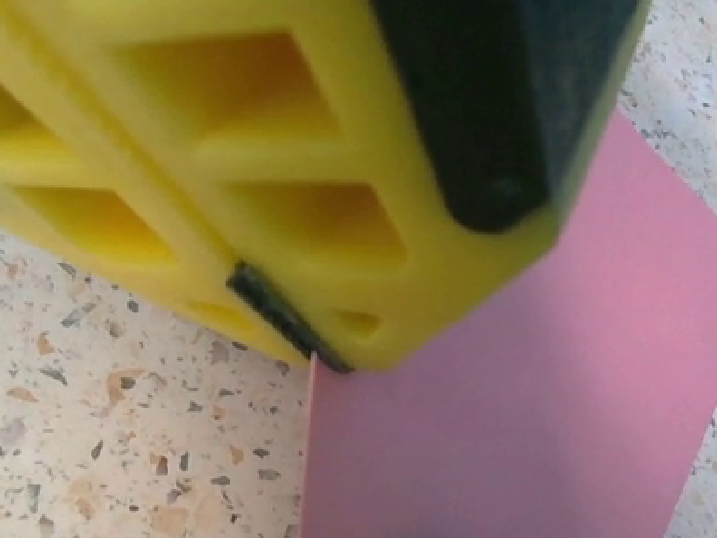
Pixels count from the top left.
Taking the point at 149,283 as the closer one, how much farther is the point at 296,437 (meters)? Just the number. -> 0.041
Taking the point at 225,303 as the closer one, how much farther is the pink sheet seen at 516,395 (meters)? Just the number. -> 0.046
Taking the point at 180,232 as the closer one, how much farther is the point at 229,384 (meters)? Just the number. -> 0.051
For this image, determine the depth of the point at 515,433. (in meters) Just the number. -> 0.108
Tell me the distance from the camera to the point at 263,448. (in meters) Just the number. -> 0.104
